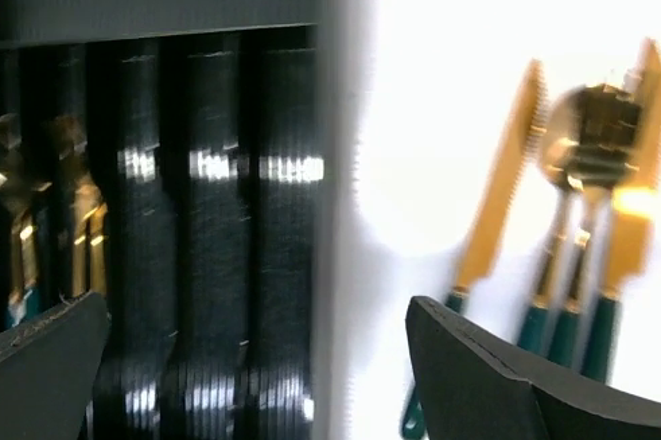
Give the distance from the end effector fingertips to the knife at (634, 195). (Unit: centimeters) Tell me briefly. About 19.2 cm.
